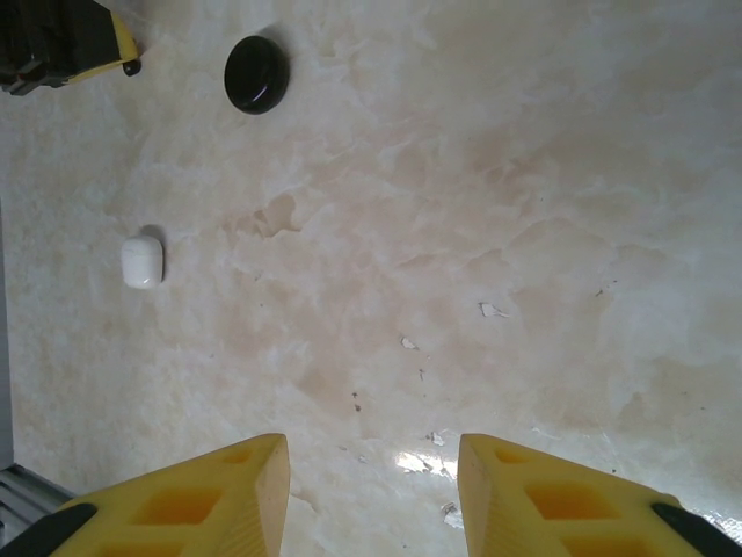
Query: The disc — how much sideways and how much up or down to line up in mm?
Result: 74 millimeters left, then 67 millimeters up
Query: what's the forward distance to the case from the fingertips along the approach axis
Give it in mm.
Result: Approximately 280 millimeters
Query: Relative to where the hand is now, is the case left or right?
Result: Left
